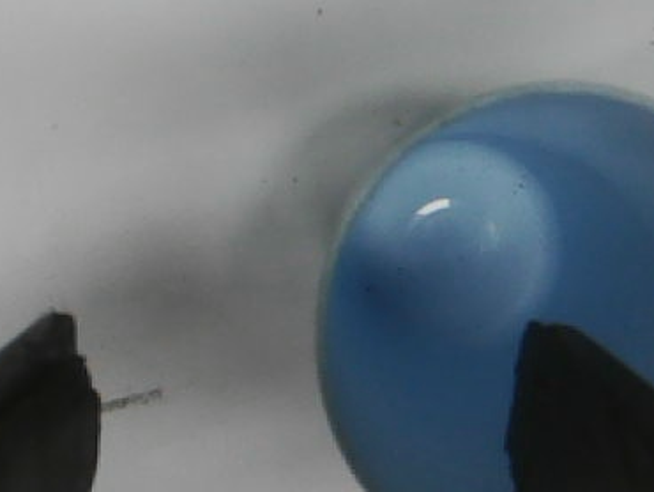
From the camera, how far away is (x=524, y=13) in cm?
20.9

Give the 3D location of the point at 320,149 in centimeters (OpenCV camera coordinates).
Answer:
(-0.2, -2.4, 21.0)

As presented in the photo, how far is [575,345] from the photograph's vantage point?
10.8 cm

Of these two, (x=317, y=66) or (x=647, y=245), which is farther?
(x=317, y=66)

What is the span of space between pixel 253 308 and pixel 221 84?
0.06 m

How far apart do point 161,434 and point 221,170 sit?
0.218ft

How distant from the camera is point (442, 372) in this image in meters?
0.21

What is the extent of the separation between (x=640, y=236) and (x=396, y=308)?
0.203ft

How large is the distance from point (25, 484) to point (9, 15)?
137 mm

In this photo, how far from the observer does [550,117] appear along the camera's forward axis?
0.581ft

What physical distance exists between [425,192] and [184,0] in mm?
74

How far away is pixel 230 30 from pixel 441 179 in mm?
63

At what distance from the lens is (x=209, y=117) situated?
0.21m

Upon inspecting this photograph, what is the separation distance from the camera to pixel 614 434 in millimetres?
94

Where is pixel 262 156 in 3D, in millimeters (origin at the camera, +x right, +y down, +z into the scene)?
(-16, -22, 209)

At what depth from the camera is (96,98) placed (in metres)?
0.20

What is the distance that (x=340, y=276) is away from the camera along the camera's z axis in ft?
0.70

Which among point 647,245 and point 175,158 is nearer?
point 647,245

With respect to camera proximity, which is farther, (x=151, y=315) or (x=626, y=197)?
(x=151, y=315)

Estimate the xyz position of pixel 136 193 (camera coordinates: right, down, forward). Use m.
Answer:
(-0.046, -0.013, 0.208)

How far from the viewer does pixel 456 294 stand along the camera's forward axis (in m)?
0.22
